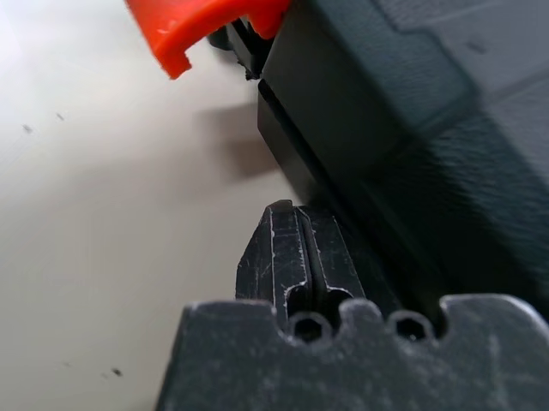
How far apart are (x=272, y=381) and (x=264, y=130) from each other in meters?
0.081

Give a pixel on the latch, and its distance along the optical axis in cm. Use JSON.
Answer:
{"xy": [198, 20], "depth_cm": 6.1}

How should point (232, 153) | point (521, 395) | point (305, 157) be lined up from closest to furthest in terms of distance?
point (521, 395) < point (305, 157) < point (232, 153)

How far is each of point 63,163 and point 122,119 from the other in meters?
0.023

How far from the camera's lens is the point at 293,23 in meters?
0.067

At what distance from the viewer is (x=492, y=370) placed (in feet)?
0.145

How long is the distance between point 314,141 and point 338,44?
26 mm

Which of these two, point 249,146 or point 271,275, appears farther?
point 249,146

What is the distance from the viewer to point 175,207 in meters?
0.102

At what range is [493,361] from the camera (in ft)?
0.148

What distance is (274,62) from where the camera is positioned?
3.17 inches

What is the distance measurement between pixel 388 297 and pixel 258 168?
6.3 cm

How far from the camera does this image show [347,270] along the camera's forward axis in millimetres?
65

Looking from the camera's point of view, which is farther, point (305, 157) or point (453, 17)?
point (305, 157)

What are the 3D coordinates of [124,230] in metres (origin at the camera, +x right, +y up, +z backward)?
(-0.042, -0.008, -0.098)

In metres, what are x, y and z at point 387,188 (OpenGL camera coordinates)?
(0.022, 0.003, -0.065)

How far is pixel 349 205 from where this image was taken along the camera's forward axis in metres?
0.078

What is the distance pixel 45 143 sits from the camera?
105mm
